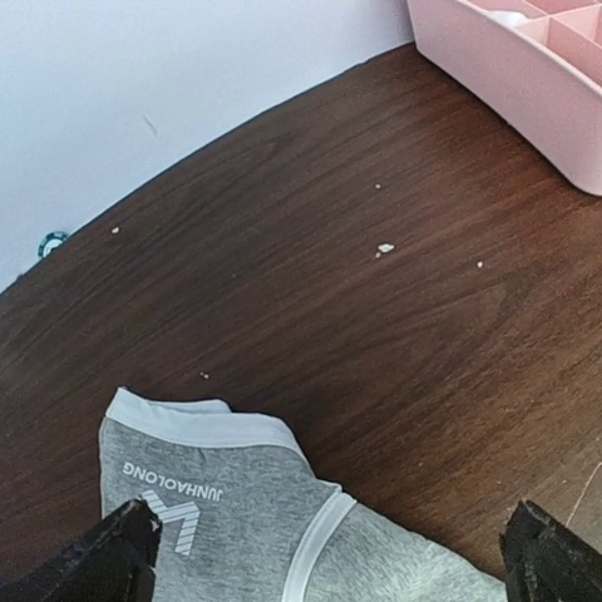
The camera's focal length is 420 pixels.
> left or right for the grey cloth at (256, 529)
Left, I think.
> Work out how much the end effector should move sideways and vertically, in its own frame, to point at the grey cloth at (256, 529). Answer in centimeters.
It's 3.3 cm to the left and 7.5 cm down.
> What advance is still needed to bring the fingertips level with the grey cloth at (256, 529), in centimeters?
The grey cloth at (256, 529) is 5.5 cm ahead.
